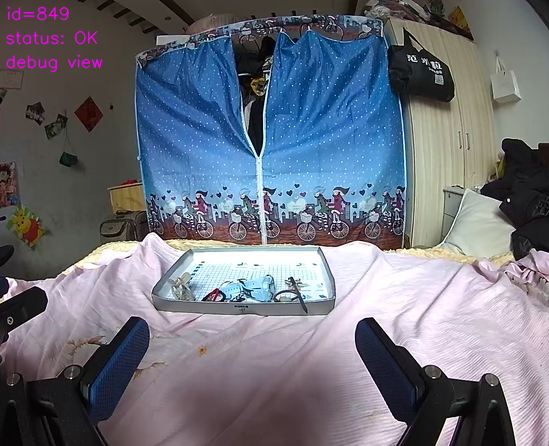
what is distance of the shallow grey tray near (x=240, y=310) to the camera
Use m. 0.400 m.
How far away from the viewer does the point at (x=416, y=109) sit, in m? 1.086 m.
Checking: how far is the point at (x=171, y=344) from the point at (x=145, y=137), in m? 1.401 m.
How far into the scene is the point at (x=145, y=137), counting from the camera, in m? 1.305 m.
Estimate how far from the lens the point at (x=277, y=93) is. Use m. 1.134 m.
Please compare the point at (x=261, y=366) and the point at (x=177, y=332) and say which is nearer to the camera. The point at (x=261, y=366).
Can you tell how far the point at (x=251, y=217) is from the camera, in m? 1.285 m.
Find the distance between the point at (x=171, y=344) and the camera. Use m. 0.277 m.
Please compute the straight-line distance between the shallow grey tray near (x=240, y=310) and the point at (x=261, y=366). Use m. 0.143 m.
